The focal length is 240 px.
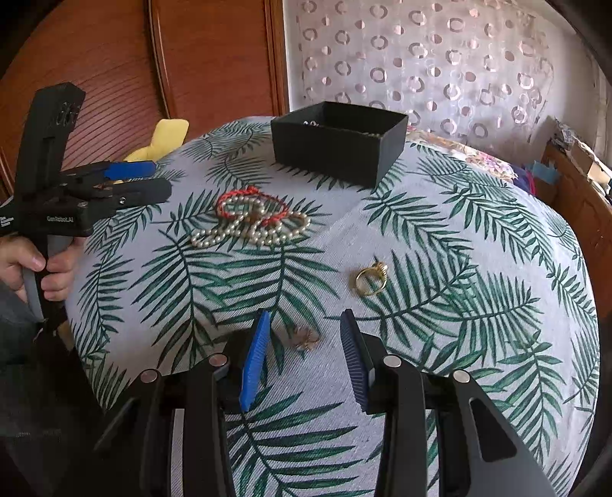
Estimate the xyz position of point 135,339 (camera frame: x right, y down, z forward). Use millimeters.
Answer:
(-121, 58, 128)

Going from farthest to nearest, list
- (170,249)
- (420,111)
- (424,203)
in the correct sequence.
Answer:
(420,111), (424,203), (170,249)

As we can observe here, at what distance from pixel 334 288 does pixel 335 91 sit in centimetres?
226.4

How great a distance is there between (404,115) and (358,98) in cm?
197.3

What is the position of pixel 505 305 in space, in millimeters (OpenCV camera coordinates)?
(150, 36, 127)

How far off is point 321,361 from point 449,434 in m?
0.081

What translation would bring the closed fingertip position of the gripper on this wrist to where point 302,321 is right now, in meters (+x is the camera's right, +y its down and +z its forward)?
(-0.003, 0.001, 0.008)

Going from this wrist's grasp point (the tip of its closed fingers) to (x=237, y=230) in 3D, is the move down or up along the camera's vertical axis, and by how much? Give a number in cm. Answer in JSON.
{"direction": "up", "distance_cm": 5.9}

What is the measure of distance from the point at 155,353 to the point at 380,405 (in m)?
0.137

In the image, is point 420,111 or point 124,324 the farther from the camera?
point 420,111

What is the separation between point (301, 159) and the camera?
246 mm

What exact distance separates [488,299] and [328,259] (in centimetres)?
12.6

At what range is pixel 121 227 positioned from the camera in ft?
0.710

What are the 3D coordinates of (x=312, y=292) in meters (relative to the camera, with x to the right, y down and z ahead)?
(0.005, 0.022, 0.150)

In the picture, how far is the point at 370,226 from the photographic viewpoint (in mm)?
187

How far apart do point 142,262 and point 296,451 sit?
0.192m

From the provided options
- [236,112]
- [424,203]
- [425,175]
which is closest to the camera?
[424,203]

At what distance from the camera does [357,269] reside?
16.0 cm

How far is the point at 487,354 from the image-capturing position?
10.7 cm

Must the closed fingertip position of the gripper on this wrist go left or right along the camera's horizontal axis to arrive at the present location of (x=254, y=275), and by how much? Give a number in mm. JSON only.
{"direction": "left", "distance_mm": 36}

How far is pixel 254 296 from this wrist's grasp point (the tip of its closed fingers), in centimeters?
4.1

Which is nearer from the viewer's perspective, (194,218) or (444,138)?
(194,218)

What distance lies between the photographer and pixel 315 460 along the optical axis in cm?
8.4

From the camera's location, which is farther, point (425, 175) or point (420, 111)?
point (420, 111)

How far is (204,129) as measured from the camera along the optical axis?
0.890 metres

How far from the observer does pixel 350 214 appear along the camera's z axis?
19.9 centimetres

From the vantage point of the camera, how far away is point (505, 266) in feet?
0.490
